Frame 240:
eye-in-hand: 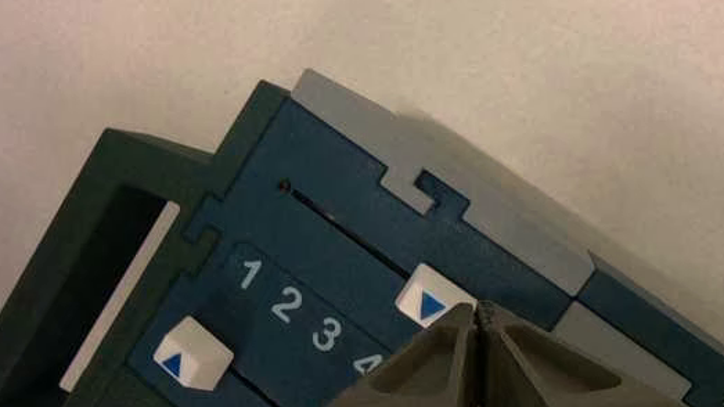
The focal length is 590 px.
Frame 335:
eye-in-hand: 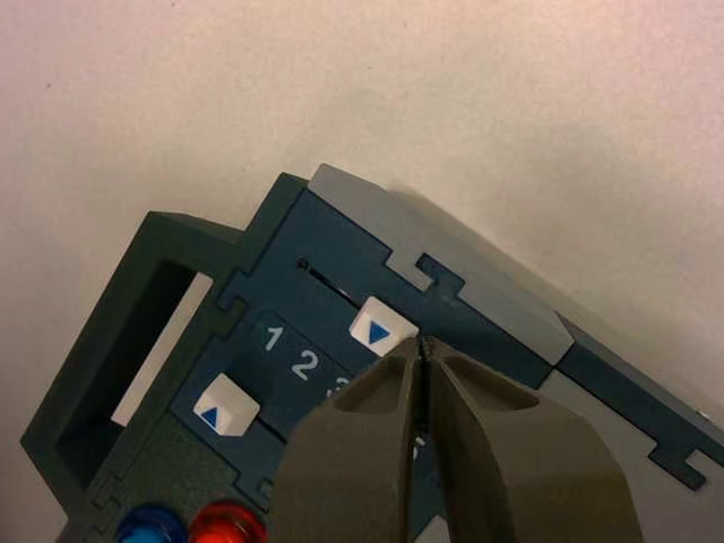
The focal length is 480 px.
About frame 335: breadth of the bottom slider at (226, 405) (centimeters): 2.0
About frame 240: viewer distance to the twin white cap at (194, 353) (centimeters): 16.5
